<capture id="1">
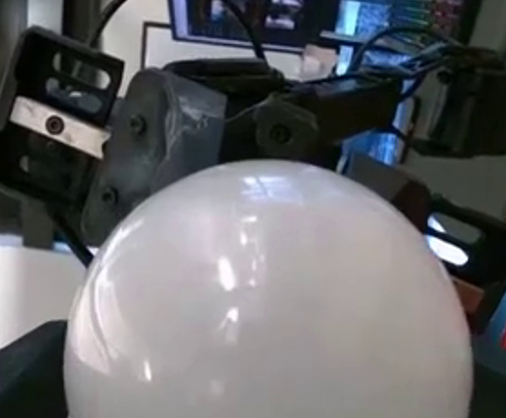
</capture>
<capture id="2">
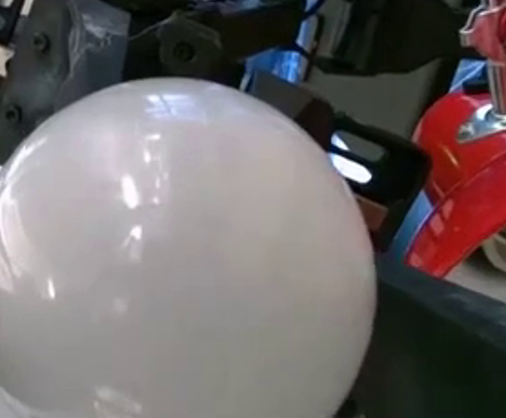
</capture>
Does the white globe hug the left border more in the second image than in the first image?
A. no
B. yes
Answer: B
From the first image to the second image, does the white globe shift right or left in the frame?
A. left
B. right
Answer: A
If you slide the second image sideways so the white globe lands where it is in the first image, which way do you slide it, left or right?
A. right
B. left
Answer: A
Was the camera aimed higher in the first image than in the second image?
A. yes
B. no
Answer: A
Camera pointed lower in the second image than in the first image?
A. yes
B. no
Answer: A
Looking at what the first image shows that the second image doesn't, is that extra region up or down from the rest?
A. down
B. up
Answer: B
